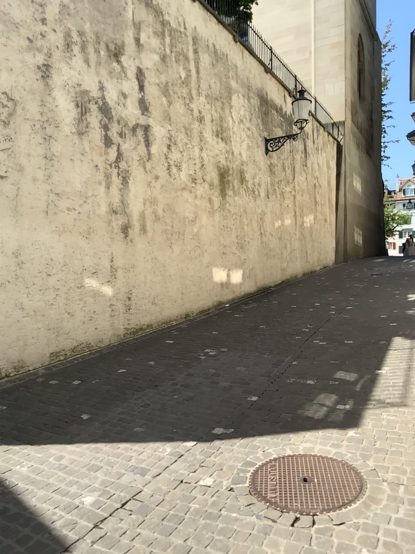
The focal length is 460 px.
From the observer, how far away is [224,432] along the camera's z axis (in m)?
3.77

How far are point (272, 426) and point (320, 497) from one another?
3.65ft

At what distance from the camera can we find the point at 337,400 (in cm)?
422

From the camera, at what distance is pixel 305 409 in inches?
162

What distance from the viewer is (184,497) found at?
2.81m

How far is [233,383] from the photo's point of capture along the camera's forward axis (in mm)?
4828

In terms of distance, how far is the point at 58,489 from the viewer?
115 inches

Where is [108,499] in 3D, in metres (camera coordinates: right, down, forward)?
(-0.61, 1.37, 2.81)

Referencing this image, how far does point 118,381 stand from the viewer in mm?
4914

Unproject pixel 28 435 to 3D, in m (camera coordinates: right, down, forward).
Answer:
(-1.44, 1.27, 3.67)

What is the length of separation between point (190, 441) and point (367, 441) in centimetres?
136

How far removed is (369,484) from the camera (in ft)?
9.36

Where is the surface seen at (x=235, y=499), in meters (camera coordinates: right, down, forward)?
(0.16, 1.35, 2.76)

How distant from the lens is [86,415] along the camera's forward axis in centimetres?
409
